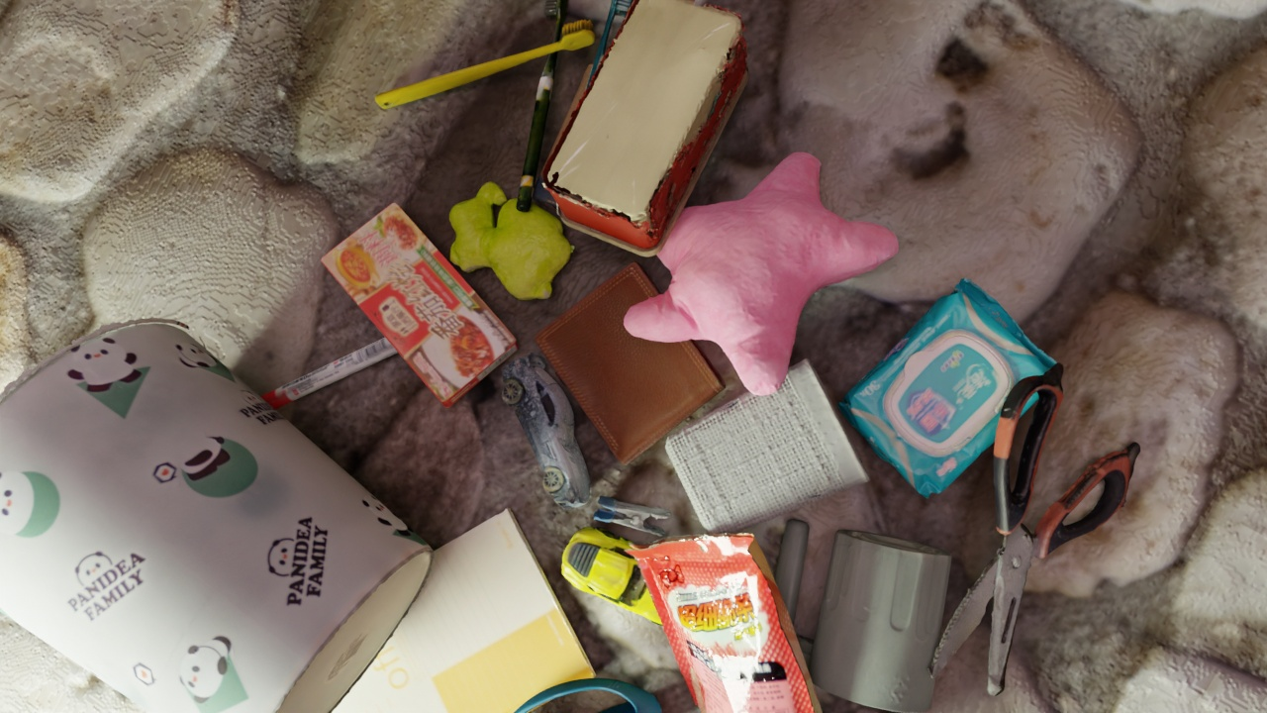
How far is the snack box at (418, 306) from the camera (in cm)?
70.9
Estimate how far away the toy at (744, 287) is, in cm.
64.4
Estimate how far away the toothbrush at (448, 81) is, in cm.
71.0
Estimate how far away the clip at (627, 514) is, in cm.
68.2
